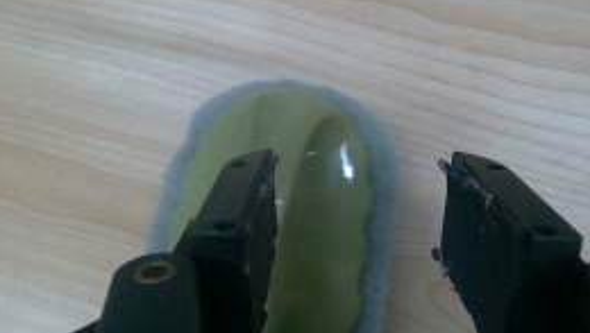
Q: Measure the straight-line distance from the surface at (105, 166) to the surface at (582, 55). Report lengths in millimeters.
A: 197 mm
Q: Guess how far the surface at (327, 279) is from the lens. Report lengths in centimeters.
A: 14.6 cm
